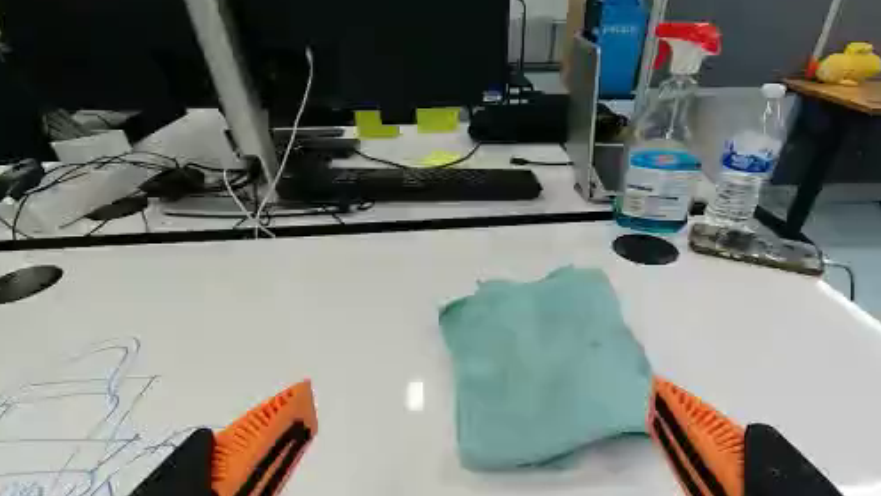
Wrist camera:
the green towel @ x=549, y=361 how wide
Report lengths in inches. Approximately 7 inches
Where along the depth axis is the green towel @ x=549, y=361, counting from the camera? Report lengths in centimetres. Approximately 39 centimetres
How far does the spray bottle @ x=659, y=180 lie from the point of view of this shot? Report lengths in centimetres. Approximately 59 centimetres
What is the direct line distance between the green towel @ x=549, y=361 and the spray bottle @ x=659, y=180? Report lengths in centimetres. Approximately 36 centimetres
